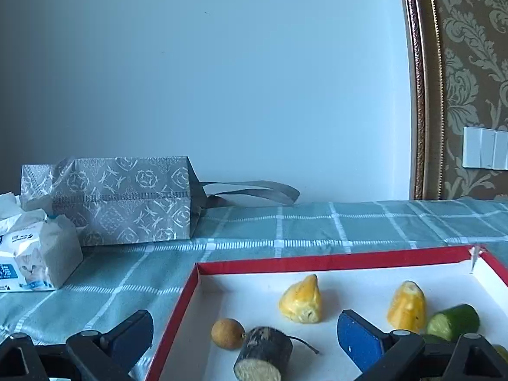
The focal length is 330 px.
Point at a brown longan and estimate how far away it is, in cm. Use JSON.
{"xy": [228, 333], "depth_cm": 24.2}
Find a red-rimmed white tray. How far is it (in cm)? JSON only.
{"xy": [336, 261], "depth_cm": 31.6}
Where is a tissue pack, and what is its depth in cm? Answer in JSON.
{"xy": [28, 260], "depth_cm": 32.2}
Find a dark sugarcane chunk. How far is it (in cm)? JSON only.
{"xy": [263, 358], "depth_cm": 19.4}
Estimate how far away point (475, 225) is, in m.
0.427
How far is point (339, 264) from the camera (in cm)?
31.6
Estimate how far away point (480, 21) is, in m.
0.441
